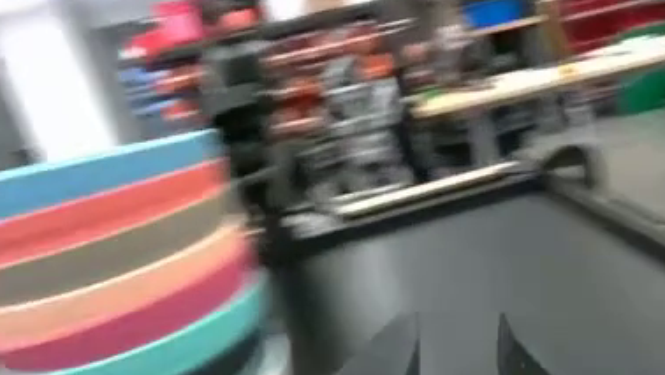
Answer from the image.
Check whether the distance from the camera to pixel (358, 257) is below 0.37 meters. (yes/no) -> no
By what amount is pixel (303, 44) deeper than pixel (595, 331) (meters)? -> about 2.21 meters
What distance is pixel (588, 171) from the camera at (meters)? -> about 0.76 meters
